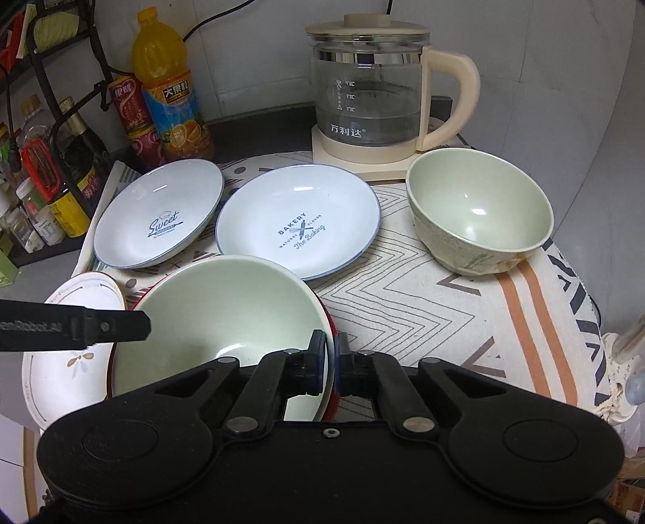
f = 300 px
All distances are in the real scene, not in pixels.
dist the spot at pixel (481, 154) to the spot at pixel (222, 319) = 31.6 cm.
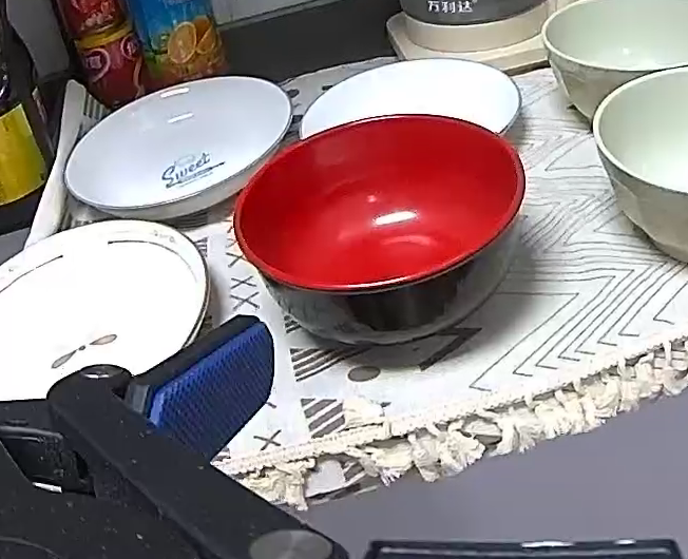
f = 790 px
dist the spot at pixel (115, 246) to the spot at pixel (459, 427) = 29.3 cm.
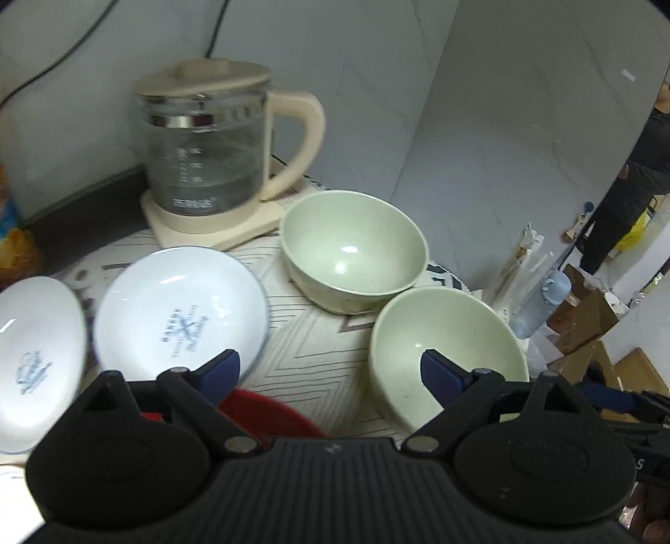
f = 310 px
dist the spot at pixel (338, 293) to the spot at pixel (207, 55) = 39.3 cm.
